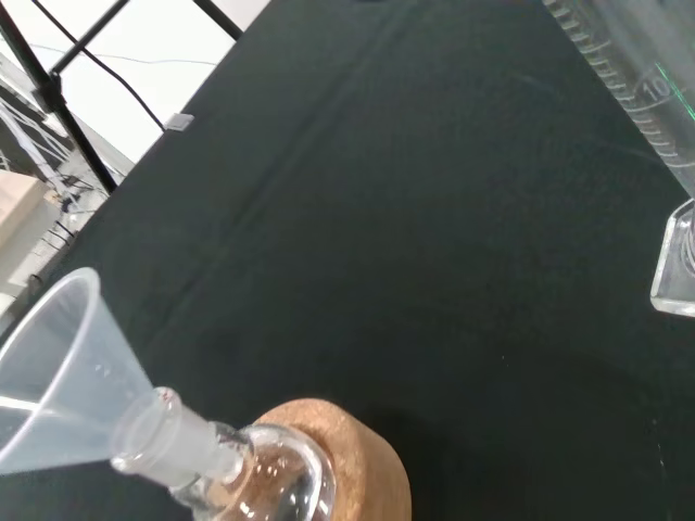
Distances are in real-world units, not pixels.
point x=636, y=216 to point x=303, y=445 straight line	15.2cm
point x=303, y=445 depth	23.3cm
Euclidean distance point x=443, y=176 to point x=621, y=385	15.5cm
